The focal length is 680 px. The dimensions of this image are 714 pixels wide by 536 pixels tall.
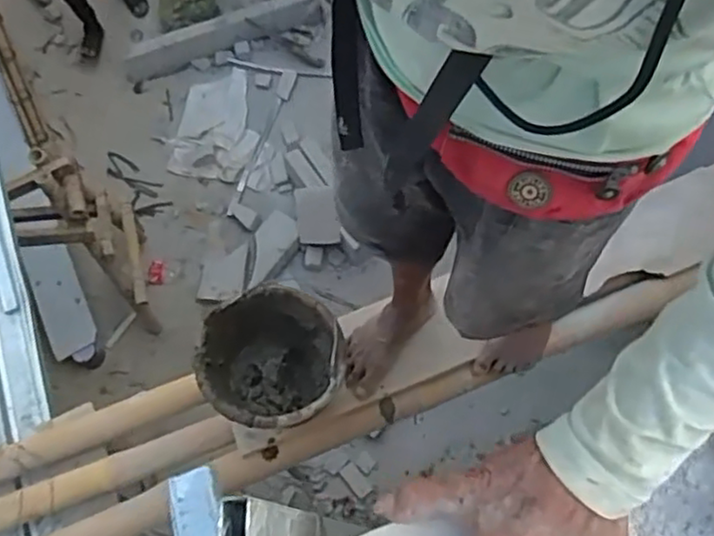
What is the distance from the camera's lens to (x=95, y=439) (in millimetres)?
1338

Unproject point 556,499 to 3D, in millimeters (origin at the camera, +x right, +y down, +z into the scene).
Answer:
(105, 122, 360)

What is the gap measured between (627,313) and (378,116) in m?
0.838

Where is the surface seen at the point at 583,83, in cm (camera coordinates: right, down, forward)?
(14.7, -12.0, 44.3)

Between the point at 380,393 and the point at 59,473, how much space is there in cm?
60.6

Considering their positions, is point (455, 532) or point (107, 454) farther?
point (107, 454)

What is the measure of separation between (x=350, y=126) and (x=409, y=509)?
0.408 meters

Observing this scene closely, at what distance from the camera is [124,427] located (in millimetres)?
1344

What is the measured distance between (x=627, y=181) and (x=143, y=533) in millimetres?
1072

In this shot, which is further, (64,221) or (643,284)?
(64,221)

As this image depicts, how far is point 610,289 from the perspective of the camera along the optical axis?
1.317m

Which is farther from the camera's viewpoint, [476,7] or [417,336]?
[417,336]

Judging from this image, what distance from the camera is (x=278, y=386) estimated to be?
1173 millimetres

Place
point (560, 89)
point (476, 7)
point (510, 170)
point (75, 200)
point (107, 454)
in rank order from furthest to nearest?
point (75, 200), point (107, 454), point (510, 170), point (560, 89), point (476, 7)

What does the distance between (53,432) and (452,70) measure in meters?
1.206

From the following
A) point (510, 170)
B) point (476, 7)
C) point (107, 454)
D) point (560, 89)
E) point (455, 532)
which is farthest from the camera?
point (107, 454)

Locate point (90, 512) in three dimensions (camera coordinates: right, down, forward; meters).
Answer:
(-0.497, 0.456, 1.275)

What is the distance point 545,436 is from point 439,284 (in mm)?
862

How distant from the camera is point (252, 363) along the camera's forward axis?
1219mm

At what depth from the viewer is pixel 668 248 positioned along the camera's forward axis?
1305mm

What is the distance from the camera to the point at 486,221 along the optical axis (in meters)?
0.661

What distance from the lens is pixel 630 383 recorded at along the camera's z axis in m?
0.353

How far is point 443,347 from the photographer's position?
1.256 metres
